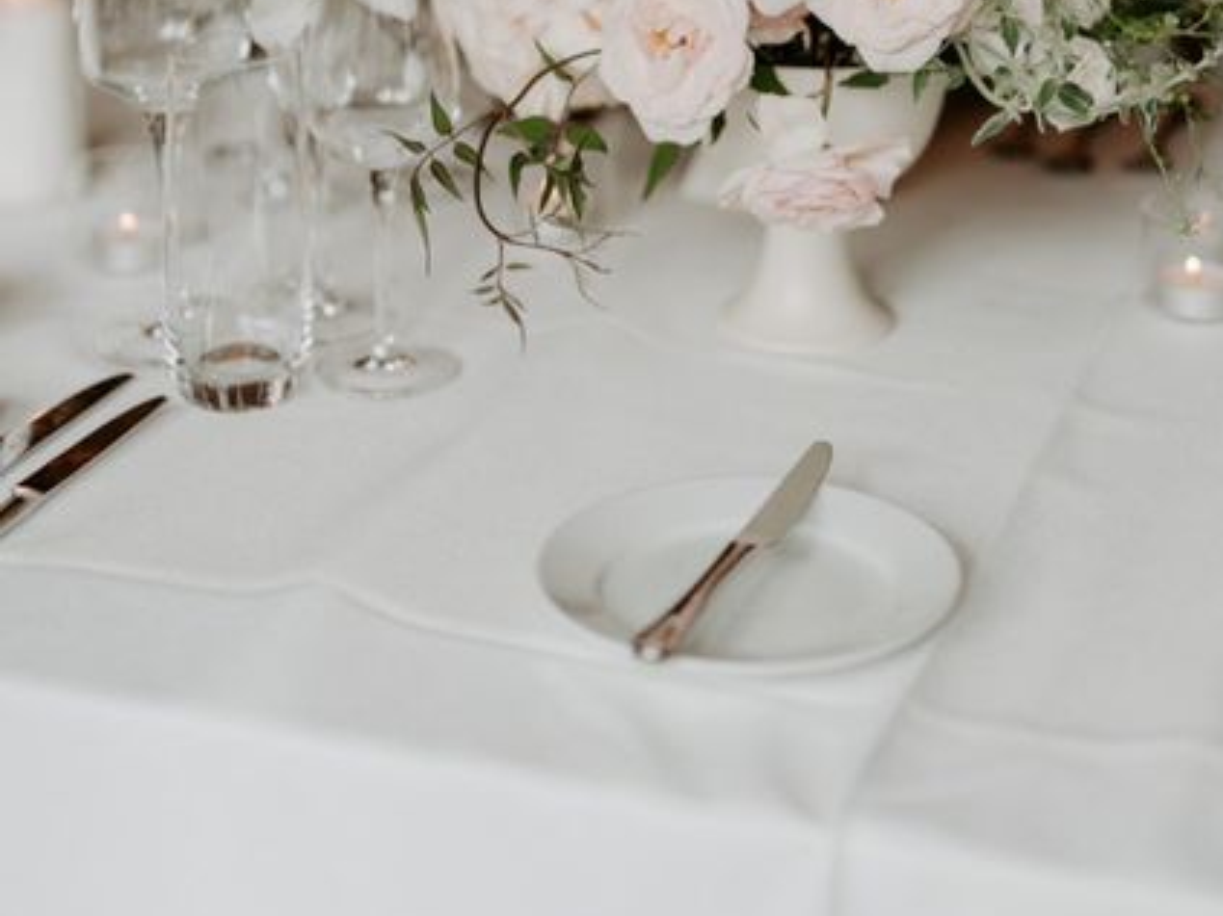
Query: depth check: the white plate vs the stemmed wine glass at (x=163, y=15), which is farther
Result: the stemmed wine glass
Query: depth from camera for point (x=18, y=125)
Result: 1.85 m
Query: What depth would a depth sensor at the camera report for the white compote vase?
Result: 1.68 m
